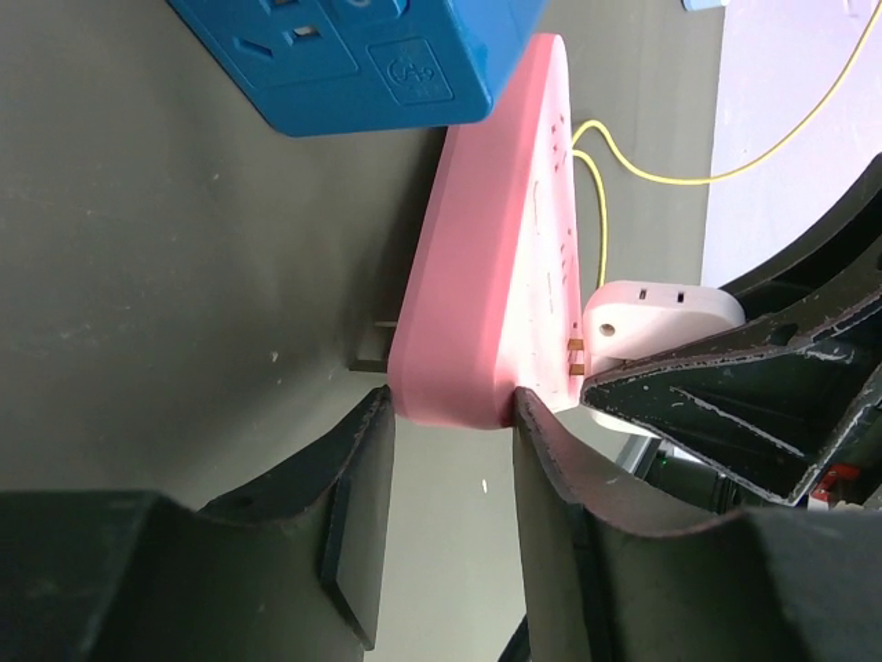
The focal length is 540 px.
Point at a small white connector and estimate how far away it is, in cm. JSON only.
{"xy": [631, 320], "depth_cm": 19.5}
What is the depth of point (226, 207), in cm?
11.8
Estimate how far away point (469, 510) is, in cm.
23.8
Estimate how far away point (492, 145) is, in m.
0.153
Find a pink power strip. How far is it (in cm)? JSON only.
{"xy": [491, 311], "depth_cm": 13.5}
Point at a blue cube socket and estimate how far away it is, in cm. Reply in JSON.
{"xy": [323, 68], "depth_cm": 10.1}
